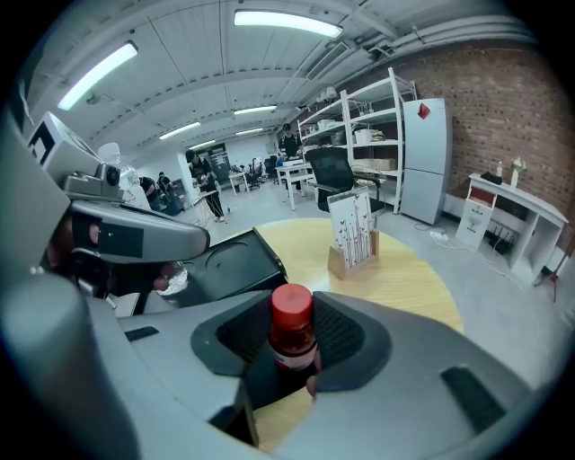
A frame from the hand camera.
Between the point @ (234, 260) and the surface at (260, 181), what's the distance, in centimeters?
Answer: As the crow flies, the point @ (234, 260) to the surface at (260, 181) is 577.3 centimetres.
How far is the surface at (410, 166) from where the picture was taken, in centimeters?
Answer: The z-distance from the camera to the surface at (410, 166) is 129.0 centimetres.
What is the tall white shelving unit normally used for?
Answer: Storing things
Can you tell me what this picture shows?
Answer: A robot gripper holds a small red-capped bottle by a round wooden table in a large workshop-like room with shelves, a fridge, desks and people in the background.
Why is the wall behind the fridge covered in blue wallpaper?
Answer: It isn't; it's bare reddish-brown brick.
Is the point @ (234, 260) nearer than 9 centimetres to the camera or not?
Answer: No.
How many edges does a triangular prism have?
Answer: Nine edges
